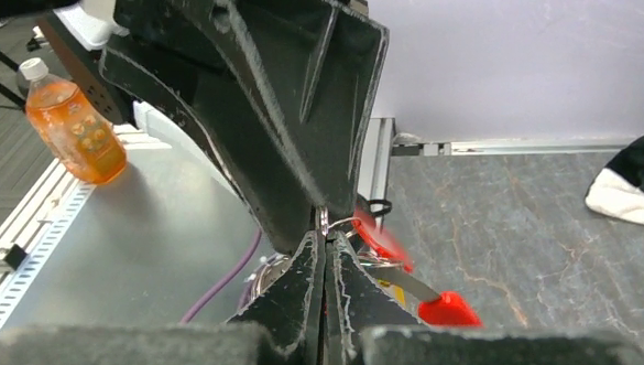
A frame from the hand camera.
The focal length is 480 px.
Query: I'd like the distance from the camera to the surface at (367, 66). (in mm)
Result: around 189 millimeters
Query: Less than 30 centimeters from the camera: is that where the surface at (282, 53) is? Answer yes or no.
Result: yes
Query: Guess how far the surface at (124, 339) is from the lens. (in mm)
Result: around 34 millimeters
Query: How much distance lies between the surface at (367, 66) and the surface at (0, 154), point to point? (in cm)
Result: around 279.7 centimeters
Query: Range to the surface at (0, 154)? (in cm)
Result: around 244.2 centimeters
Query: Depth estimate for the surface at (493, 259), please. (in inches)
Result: around 21.3 inches
